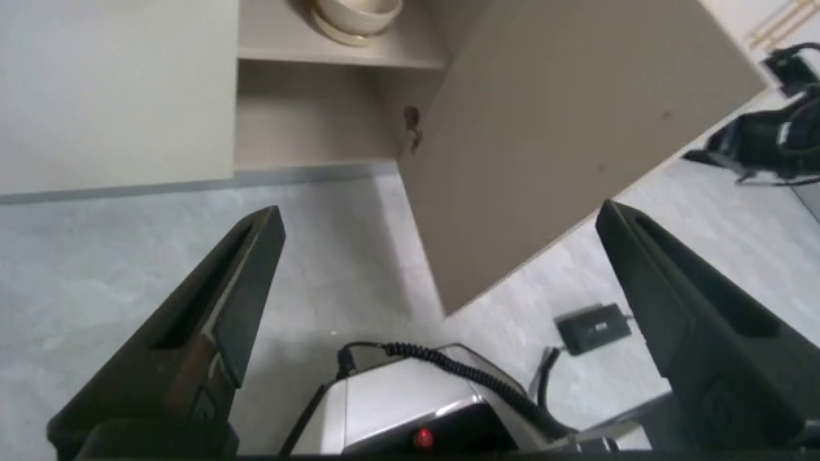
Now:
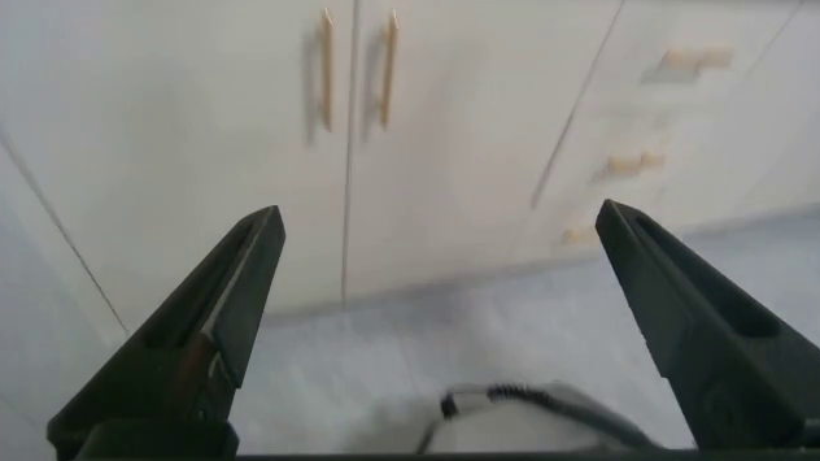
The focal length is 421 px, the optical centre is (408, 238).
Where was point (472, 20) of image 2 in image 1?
out of view
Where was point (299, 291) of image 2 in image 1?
[183, 166]
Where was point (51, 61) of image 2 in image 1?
out of view
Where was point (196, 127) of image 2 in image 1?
out of view
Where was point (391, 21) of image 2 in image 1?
out of view
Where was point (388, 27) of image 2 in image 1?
out of view
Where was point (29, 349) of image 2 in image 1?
out of view
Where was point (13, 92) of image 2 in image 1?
out of view
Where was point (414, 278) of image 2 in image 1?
[315, 168]
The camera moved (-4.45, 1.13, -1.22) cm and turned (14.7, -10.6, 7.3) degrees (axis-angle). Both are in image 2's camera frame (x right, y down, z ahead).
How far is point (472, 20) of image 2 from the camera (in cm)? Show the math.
In image 1: out of view, so can't triangulate
Estimated depth ≈ 52.1 cm
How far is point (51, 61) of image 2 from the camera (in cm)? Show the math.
In image 1: out of view, so can't triangulate
Estimated depth ≈ 40.6 cm
